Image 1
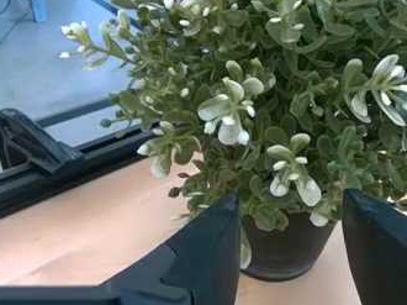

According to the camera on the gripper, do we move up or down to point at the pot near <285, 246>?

down

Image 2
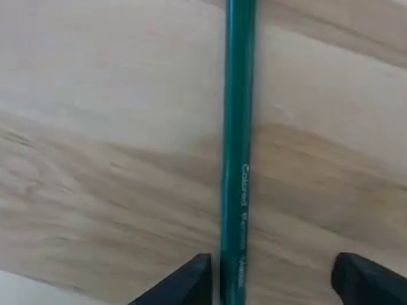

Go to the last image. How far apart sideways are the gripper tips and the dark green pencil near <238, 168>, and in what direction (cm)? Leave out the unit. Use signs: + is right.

-1.1

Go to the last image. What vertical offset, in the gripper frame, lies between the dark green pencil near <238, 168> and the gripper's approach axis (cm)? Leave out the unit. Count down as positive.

-3.2

